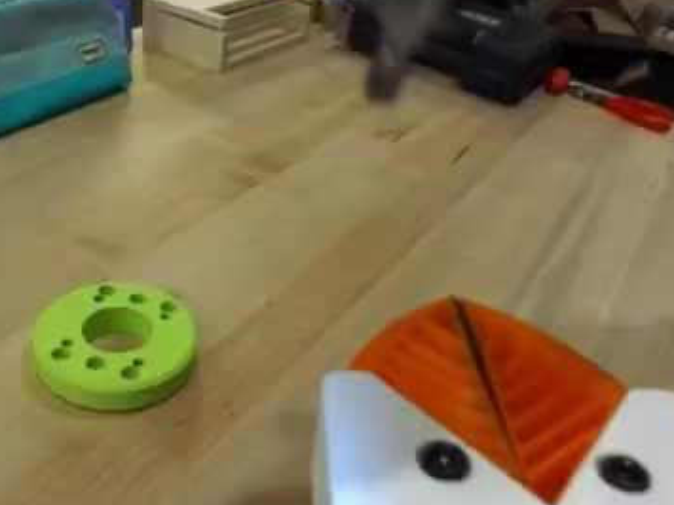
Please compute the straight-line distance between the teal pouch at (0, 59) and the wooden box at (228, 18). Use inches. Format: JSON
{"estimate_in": 10.4}
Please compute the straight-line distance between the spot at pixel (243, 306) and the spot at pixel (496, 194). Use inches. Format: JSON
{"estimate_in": 11.7}
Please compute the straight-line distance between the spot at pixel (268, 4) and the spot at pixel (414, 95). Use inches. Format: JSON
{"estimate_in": 8.1}
